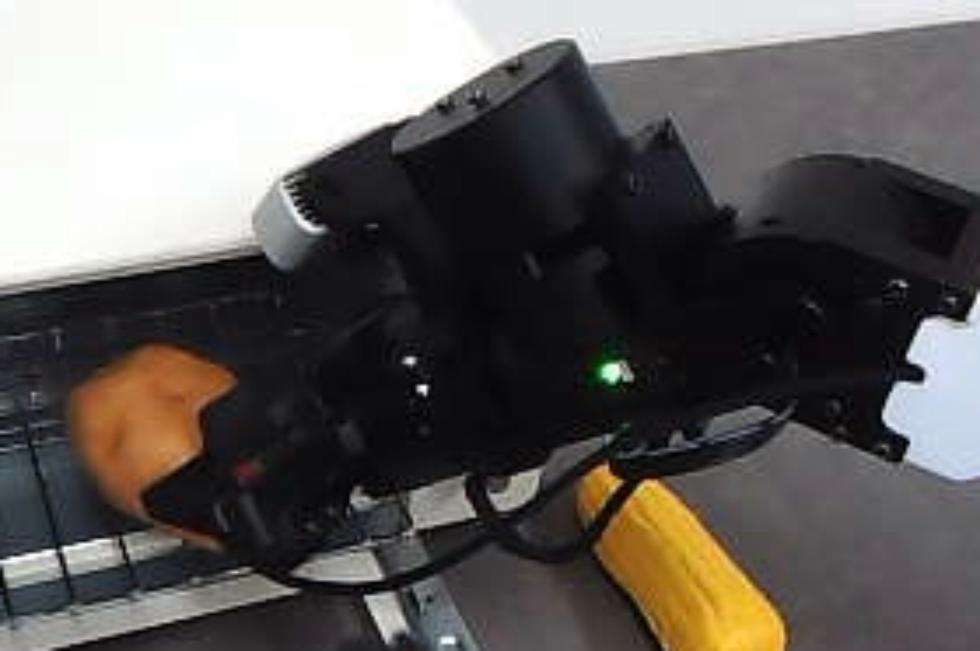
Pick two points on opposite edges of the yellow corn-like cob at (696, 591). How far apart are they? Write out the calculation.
Real size ≈ 4.4 cm
Endpoints: (651, 630), (731, 562)
Size in pixels = sqrt((731 - 651)^2 + (630 - 562)^2) = 105 px
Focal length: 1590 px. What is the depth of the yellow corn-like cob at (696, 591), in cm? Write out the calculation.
Depth = focal length * real size / size in pixels = 1590 * 4.4 / 105 = 66.6 cm
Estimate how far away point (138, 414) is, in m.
0.588
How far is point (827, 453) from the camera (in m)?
0.783
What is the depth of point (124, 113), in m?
0.605
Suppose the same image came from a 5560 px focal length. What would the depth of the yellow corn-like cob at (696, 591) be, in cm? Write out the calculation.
Depth = focal length * real size / size in pixels = 5560 * 4.4 / 105 = 233.0 cm
